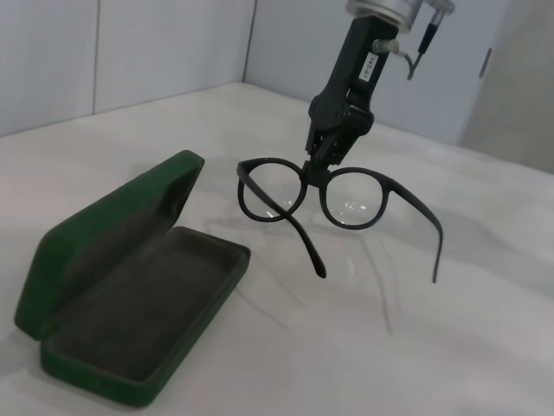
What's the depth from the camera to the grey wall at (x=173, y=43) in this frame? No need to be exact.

72 centimeters.

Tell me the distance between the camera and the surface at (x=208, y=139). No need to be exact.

65 centimeters.

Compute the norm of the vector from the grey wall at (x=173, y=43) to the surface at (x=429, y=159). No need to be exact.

39 centimeters.

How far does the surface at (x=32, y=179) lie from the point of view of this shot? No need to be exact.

46 centimeters.

